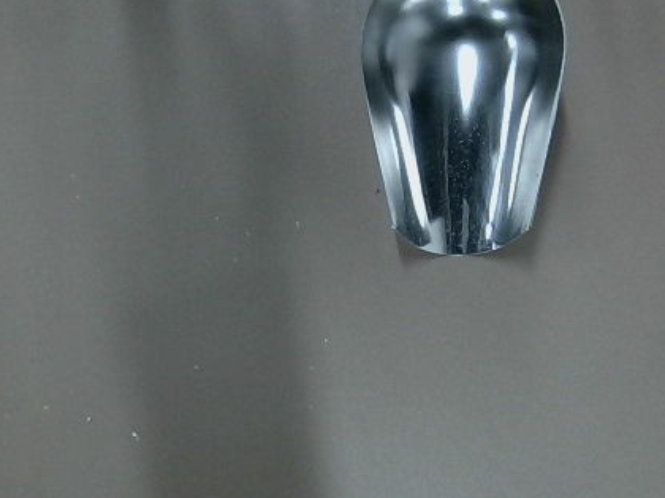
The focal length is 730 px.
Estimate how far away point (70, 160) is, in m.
0.398
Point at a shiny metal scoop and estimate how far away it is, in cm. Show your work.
Position in the image: (463, 29)
Edges: (363, 67), (562, 67)
Apparent size = 562 − 363 = 199 px
Actual size ≈ 9.5 cm
Depth = focal length × actual size ÷ apparent size = 730 × 9.5 ÷ 199 = 34.8 cm
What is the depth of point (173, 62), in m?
0.395
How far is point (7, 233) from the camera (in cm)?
39.9
